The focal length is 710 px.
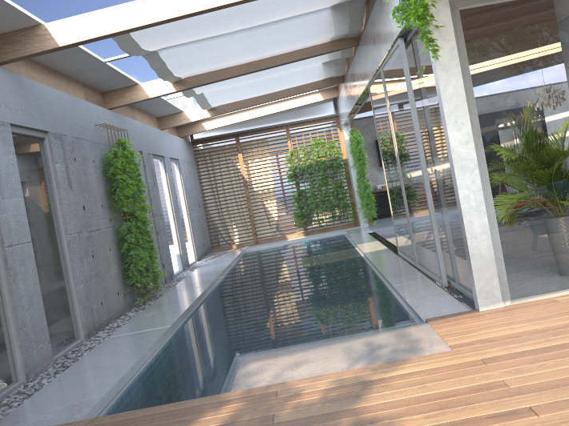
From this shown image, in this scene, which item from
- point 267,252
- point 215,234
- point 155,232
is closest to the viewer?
point 155,232

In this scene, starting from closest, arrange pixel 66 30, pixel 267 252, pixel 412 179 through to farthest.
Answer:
pixel 66 30
pixel 412 179
pixel 267 252

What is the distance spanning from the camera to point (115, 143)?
36.0ft

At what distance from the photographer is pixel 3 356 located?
6480mm

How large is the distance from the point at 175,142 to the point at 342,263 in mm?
6573

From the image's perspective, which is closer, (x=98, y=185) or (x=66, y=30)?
(x=66, y=30)

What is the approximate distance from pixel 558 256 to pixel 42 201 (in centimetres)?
544

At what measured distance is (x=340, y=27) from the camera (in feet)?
33.8

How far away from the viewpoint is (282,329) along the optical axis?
7322 millimetres

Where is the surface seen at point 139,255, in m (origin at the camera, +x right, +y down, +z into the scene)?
(-2.11, 0.61, 10.56)

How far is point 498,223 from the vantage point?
601cm

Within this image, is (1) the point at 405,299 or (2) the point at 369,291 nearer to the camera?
(1) the point at 405,299

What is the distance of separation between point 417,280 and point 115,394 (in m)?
3.90

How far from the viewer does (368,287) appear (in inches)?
354

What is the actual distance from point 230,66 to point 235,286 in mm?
3553

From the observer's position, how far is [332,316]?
7486mm

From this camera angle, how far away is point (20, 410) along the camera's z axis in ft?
18.8

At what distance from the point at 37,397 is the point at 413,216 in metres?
4.89

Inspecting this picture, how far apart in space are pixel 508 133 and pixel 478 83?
497 mm

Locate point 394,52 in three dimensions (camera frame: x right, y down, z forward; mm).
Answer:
(1256, -1833, 7994)

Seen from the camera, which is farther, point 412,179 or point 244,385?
point 412,179

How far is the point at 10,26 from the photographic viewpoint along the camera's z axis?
7.13 metres

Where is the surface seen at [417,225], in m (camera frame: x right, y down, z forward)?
(1.64, 0.15, 8.66)
